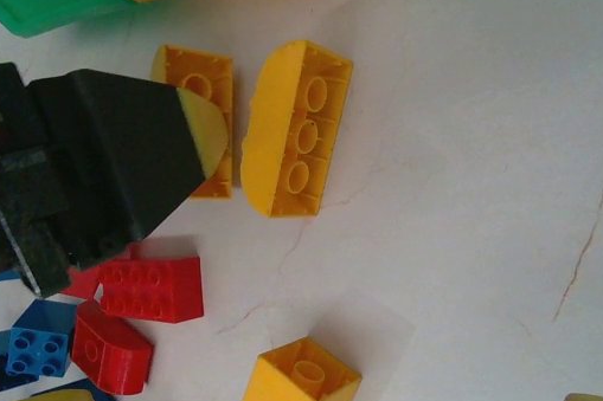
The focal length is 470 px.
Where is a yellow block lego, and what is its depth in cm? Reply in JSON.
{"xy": [303, 82], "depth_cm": 16.3}
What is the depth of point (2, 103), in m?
0.13
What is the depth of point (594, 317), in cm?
14.1
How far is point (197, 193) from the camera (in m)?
0.21
